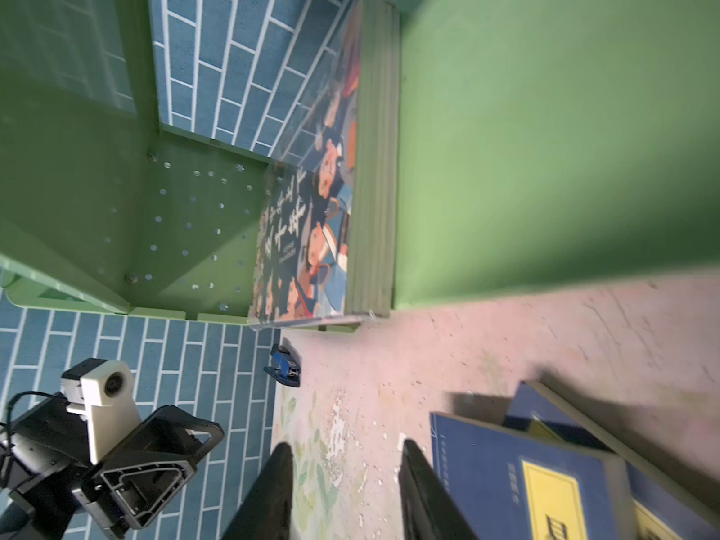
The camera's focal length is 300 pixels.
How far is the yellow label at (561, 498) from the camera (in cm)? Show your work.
Actual size ≈ 2.9 cm
Edges: (529, 503), (580, 496)
Size in the image = √((580 − 529)² + (503 − 496)²) = 51 px
Distance from the camera = focal length × actual size ÷ size in the image = 300 × 2.9 ÷ 51 = 17.1 cm
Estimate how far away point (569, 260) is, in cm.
8.4
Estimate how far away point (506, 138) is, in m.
0.106
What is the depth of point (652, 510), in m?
0.137
